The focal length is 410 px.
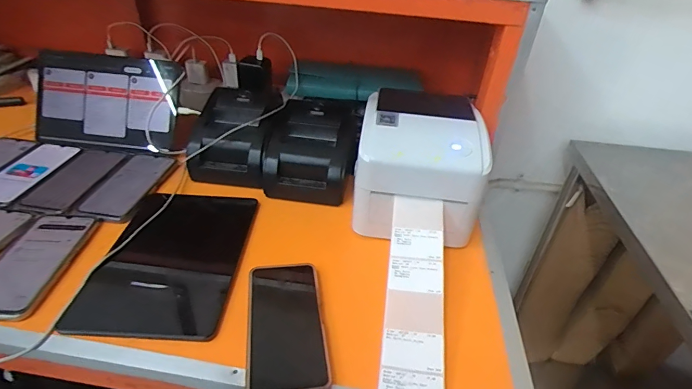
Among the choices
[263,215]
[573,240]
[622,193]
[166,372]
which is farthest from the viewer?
[573,240]

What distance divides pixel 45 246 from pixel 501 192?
3.082 ft

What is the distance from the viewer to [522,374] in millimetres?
421

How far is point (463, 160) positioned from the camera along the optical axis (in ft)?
1.679

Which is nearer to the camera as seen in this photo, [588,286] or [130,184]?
[130,184]

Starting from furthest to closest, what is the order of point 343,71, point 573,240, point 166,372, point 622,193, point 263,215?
point 573,240, point 343,71, point 622,193, point 263,215, point 166,372

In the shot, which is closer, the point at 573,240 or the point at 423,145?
the point at 423,145

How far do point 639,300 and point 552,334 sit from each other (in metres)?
0.253

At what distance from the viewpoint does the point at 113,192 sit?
2.058 feet

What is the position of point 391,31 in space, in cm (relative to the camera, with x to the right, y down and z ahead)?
(11.2, -40.5, 102.8)

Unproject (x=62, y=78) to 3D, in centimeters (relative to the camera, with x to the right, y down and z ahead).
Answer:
(-52.2, -21.4, 75.8)

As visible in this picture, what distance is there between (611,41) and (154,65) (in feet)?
2.923

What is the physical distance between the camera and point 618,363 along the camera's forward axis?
1.185m

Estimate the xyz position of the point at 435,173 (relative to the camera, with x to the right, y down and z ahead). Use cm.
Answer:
(11.2, -2.6, 51.4)

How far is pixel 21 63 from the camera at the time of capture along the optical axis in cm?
99.0

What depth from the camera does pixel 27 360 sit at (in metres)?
0.417

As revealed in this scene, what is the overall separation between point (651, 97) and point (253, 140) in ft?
2.826

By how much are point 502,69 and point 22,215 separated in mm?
712

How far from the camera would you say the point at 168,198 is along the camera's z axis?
0.625 metres

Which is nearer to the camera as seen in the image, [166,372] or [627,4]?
[166,372]

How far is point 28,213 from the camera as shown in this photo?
23.05 inches

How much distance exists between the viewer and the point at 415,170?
1.687ft

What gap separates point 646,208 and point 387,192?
1.557 ft
